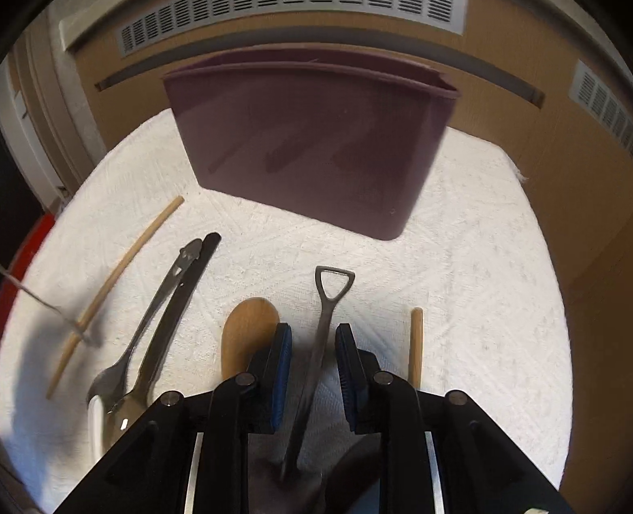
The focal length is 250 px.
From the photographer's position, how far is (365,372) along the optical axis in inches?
3.29

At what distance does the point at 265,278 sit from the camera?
5.65 inches

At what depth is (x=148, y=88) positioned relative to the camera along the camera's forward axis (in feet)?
1.06

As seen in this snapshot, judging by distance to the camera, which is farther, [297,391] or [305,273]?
[305,273]

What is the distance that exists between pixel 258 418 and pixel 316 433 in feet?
0.15

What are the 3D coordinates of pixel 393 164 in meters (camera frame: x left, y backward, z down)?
(-0.038, -0.115, -0.047)

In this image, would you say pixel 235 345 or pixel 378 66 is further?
pixel 378 66

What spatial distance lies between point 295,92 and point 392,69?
8.4cm

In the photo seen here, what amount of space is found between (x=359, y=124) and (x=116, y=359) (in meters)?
0.19

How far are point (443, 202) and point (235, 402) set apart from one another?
0.20 metres

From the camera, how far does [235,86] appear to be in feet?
0.35

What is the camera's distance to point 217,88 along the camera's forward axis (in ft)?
0.36

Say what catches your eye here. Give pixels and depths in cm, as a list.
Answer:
- shovel-handled spoon [323,312]: 13.2 cm

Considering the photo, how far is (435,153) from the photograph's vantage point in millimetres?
110

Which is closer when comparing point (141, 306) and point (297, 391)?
point (297, 391)

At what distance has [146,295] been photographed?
5.27 inches

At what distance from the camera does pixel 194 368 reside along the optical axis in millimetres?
111

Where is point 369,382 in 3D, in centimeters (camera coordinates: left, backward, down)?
(-1.9, -7.7, 4.3)
